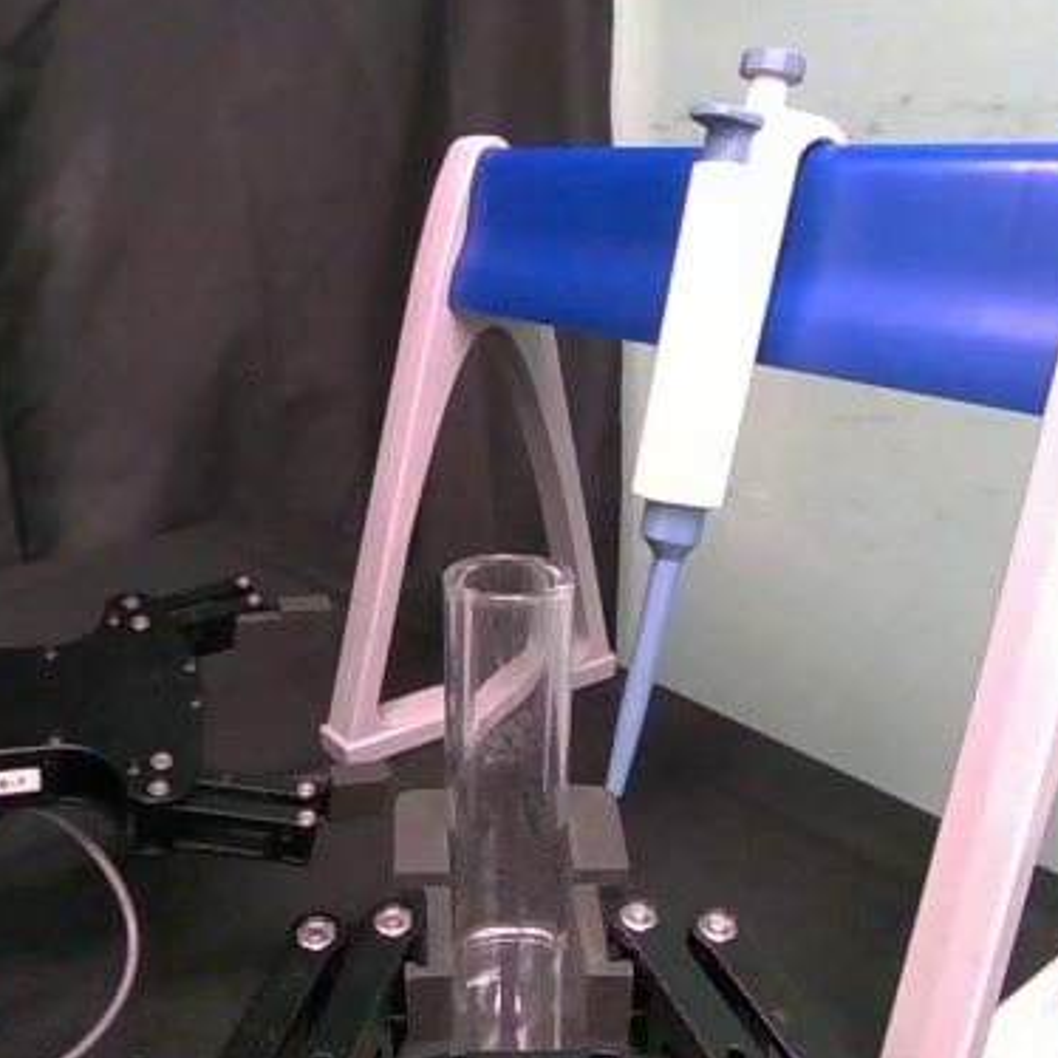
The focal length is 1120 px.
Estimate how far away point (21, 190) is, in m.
0.689
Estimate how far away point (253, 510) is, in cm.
83.0
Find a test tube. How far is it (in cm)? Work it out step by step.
Location: (513, 623)
Opposite edges: (448, 803), (564, 803)
Size in pixels = 564 − 448 = 116 px
Actual size ≈ 1.5 cm
Distance = focal length × actual size ÷ size in pixels = 1120 × 1.5 ÷ 116 = 14.5 cm
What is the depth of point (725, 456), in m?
0.342
